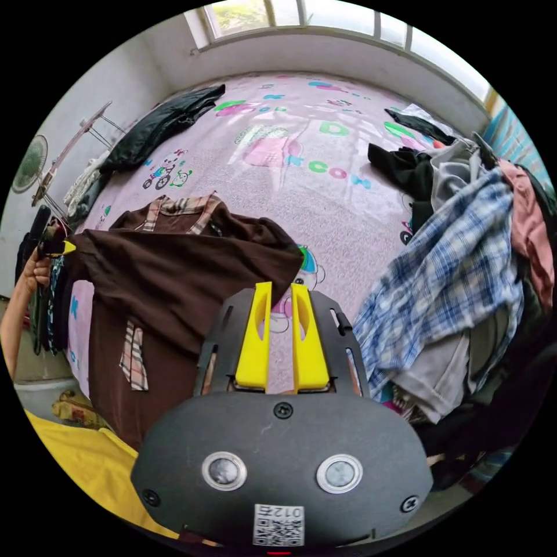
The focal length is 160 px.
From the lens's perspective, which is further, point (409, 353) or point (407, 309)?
point (407, 309)

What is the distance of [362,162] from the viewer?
1.064 feet

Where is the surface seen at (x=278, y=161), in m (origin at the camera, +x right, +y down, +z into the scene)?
(-0.004, -0.300, 0.336)

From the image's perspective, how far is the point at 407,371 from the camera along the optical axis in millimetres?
195

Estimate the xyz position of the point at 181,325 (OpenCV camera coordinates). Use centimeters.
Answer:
(-17.6, 7.6, 25.3)

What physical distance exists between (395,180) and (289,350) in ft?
1.515

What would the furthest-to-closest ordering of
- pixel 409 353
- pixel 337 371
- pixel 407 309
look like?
pixel 407 309 → pixel 409 353 → pixel 337 371

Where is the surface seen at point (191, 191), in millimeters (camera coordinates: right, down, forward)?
(-225, -233, 337)

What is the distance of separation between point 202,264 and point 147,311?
15.9cm

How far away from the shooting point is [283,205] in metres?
0.306

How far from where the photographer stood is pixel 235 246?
0.271 meters

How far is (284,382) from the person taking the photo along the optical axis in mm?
244

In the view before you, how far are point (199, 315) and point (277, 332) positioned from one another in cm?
13.6

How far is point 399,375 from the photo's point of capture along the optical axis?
199 mm

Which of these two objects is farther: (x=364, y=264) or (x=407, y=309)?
(x=364, y=264)

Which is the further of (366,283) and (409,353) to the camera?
(366,283)

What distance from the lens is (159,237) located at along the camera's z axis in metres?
0.291

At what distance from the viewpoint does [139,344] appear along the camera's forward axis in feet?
0.825

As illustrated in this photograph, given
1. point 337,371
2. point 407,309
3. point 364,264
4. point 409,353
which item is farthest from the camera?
point 364,264

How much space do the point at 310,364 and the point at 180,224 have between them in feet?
1.216

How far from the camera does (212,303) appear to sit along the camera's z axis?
0.257m

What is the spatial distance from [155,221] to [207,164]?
0.694 ft

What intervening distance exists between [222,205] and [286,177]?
6.24 inches
